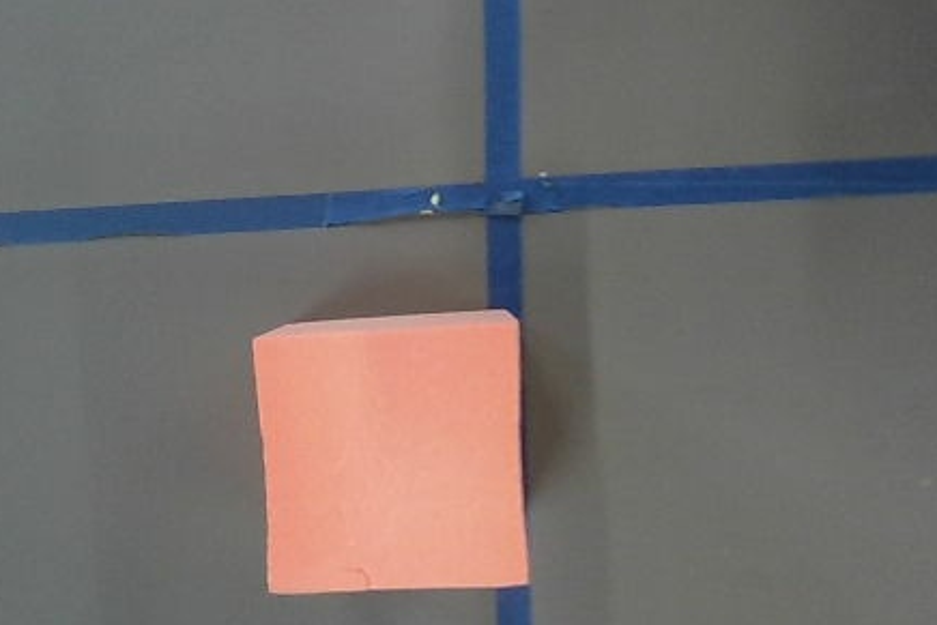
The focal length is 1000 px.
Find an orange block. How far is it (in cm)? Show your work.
Pixel: (387, 411)
Endpoints: (265, 457), (518, 447)
Size in pixels = √((518 - 265)² + (457 - 447)²) = 253 px
True size ≈ 5.7 cm
Depth = focal length · true size / size in pixels = 1000 · 5.7 / 253 = 22.5 cm
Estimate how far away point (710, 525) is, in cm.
27.7
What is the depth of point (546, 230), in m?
0.28
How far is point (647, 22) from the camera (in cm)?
27.2
